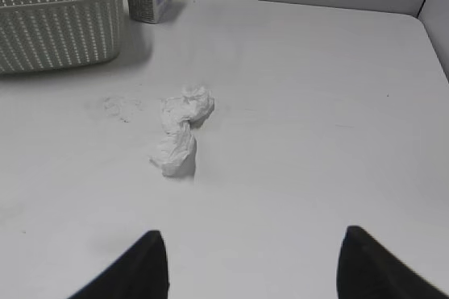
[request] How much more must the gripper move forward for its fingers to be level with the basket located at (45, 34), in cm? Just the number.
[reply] 37.7
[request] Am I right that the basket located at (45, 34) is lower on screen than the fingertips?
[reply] no
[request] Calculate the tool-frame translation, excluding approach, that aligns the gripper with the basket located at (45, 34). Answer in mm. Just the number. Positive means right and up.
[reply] (-227, 36)
